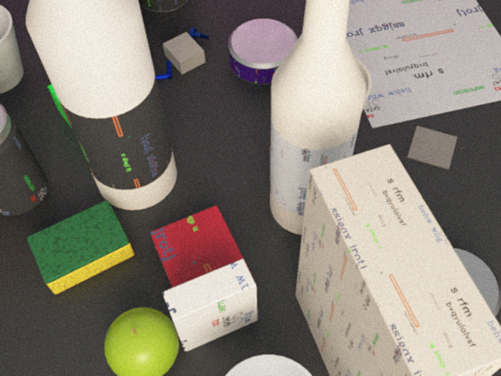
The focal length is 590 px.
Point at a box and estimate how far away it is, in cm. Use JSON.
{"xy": [213, 304], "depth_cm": 48.8}
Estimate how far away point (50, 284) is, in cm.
56.5
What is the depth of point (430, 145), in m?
0.669
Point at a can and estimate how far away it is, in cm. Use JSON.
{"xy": [259, 49], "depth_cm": 71.0}
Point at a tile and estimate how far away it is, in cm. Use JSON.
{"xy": [432, 147], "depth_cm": 66.7}
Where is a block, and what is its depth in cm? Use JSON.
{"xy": [184, 52], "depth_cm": 73.1}
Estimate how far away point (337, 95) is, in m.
0.446
